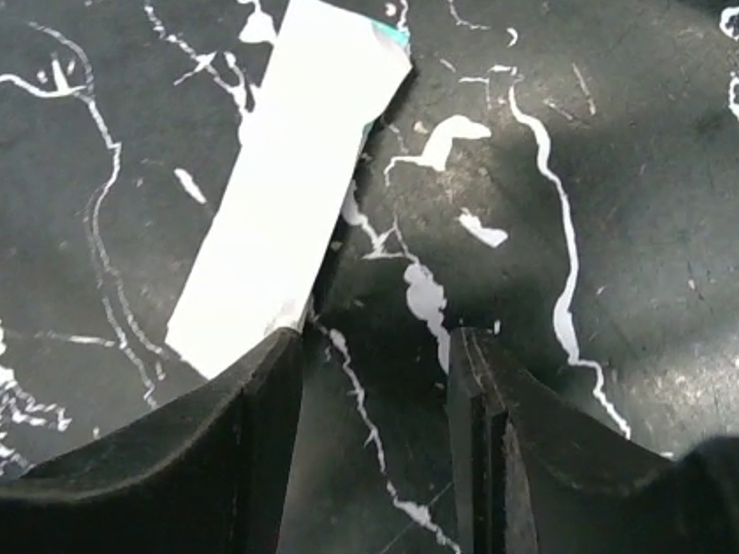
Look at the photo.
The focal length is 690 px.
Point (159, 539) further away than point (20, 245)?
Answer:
no
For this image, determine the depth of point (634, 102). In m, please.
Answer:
0.139
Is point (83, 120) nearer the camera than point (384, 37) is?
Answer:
no
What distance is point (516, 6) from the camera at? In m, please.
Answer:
0.142
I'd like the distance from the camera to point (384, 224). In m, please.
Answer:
0.155
